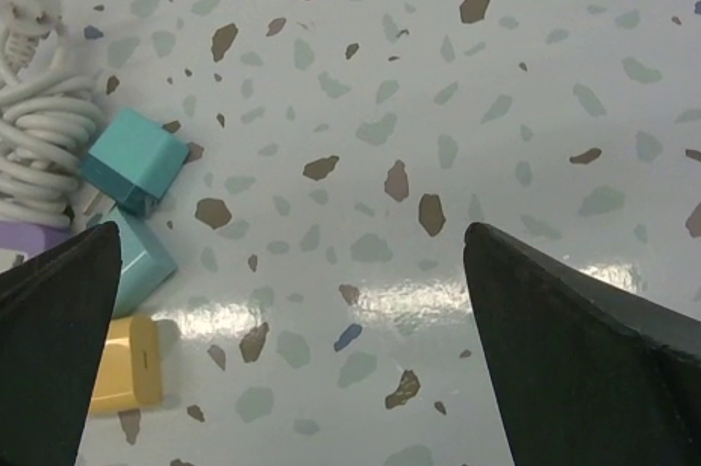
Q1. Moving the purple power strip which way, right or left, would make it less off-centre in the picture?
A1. Right.

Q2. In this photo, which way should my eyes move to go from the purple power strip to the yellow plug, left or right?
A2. Right.

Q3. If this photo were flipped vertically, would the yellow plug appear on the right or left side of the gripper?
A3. Left.

